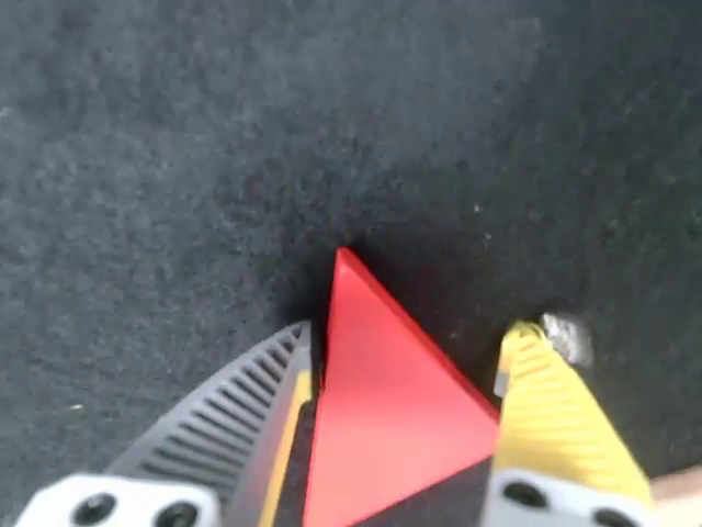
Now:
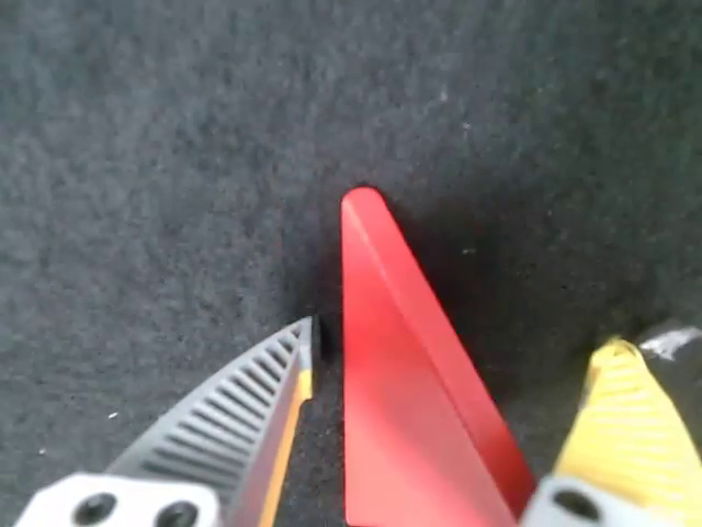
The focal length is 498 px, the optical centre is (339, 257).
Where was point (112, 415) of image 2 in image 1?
[74, 408]
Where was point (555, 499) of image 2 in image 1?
on the gripper
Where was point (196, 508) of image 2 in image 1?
on the gripper
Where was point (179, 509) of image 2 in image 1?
on the gripper
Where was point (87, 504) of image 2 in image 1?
on the gripper
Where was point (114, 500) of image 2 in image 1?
on the gripper
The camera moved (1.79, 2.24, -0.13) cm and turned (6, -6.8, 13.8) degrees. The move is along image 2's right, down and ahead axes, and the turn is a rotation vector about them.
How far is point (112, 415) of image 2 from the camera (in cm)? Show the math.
Match in image 1: (74, 408)
Lens distortion: small
Corrected for the turn = (74, 408) rotated by (-6, 6.8, -13.8) degrees = (184, 510)
Parallax in y = 510 − 415 = 95 px
Pixels from centre = 510 − 257 = 253 px
Depth = (focal length × move down − pixels from centre × move ahead) / parallax = (498 × 2.24 − 253 × (-0.13)) / 95 = (1115.52 − (-32.89)) / 95 = 1148.41 / 95 = 12.1 cm
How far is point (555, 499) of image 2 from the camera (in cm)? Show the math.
Match in image 1: it moves with the camera, so can't triangulate
Depth by eye ≈ 7.3 cm
